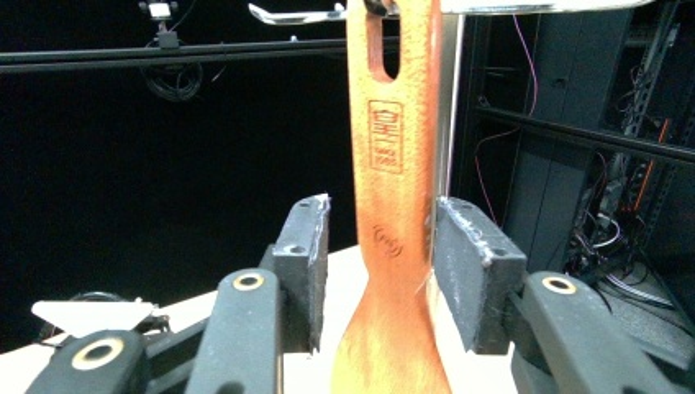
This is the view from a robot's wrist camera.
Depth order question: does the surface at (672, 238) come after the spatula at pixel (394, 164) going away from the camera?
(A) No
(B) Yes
B
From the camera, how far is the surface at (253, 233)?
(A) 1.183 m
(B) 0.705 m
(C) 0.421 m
A
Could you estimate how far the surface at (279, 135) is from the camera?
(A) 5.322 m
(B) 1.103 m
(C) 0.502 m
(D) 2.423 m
B
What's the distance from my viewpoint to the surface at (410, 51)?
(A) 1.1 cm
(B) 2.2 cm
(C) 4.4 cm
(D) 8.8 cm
D
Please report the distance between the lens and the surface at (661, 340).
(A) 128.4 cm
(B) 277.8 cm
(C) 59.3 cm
A
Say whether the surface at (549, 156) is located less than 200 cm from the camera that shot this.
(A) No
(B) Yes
B
